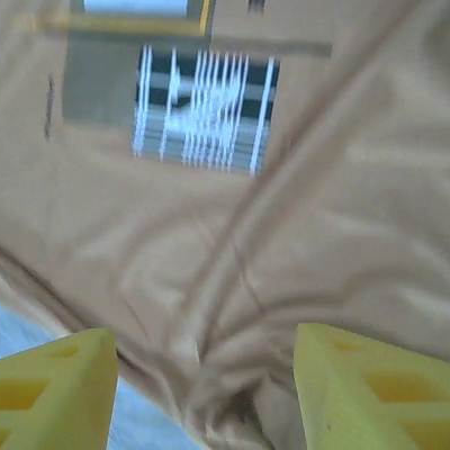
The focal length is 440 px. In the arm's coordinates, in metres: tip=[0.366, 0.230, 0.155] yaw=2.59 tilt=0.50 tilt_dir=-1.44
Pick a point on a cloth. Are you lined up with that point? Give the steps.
Cloth: pixel (395, 222)
Going straight down, the gripper lands at: (292, 232)
Gap right in the picture: about 0.049 m
Gap up in the picture: about 0.007 m
Picture right, in the arm's axes = (cos(yaw), sin(yaw)) = (cos(2.59), sin(2.59)) = (-0.852, 0.524)
Picture up, in the arm's axes = (-sin(yaw), cos(yaw)) = (-0.524, -0.852)
Move = gap right * picture right + gap up * picture up = 0.049 * (-0.852, 0.524) + 0.007 * (-0.524, -0.852) = (-0.045, 0.020) m
Goal = tip + move = (0.366, 0.230) + (-0.045, 0.020) = (0.321, 0.250) m
Length of the move = sqrt((-0.045)^2 + 0.020^2) = 0.049 m
Lined up (within 0.02 m)? 0.049 >= 0.02, so no
